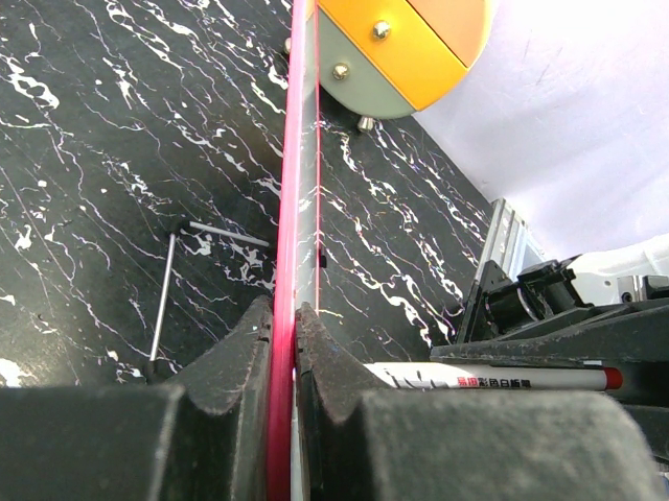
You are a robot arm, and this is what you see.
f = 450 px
Who's closer to the camera, the spot at pixel (487, 383) or the hex key at (165, 286)?

the spot at pixel (487, 383)

is the spot at pixel (198, 29) more distant from the lens than the spot at pixel (43, 282)
(yes/no)

yes

Let me know the depth of the spot at pixel (81, 377). I need it in centimetres.

~30.7cm

